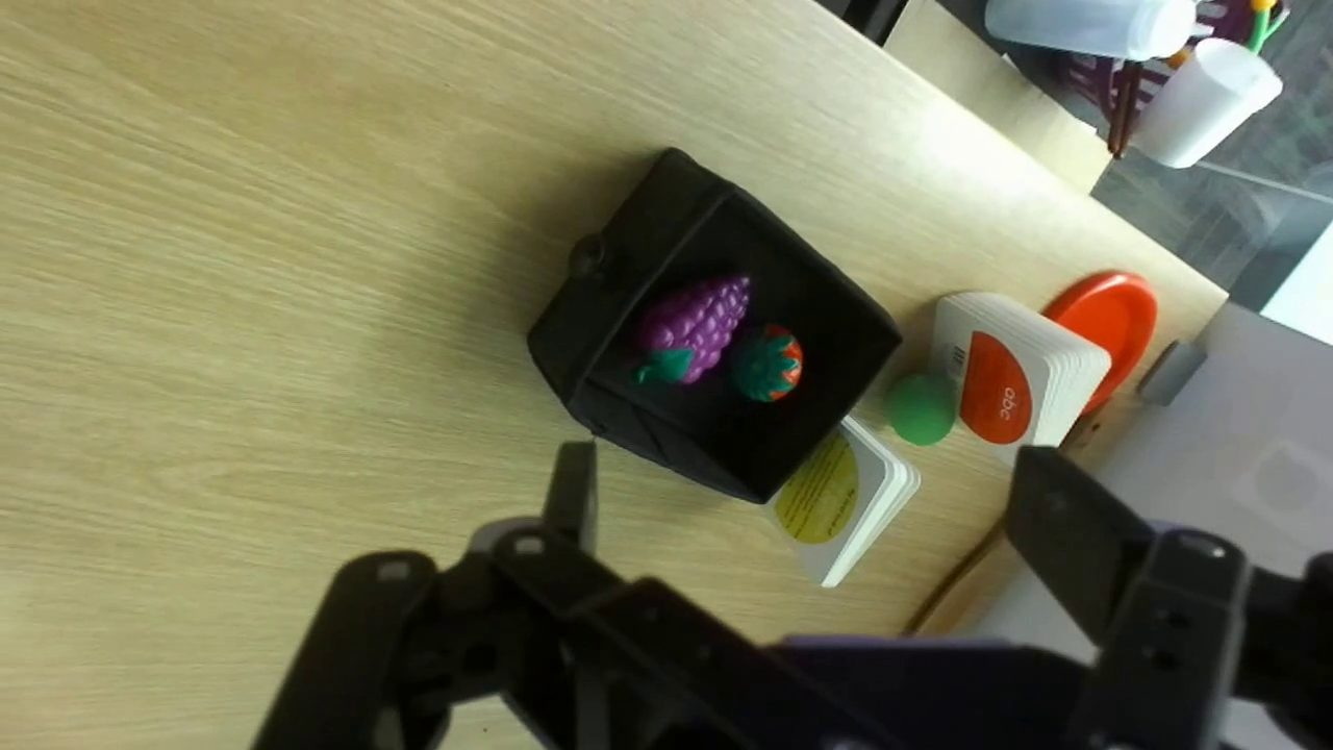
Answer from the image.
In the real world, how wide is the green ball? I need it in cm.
roughly 5.0 cm
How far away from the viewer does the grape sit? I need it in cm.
roughly 41.0 cm
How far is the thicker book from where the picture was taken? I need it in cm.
roughly 50.4 cm
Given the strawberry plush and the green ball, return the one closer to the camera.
the strawberry plush
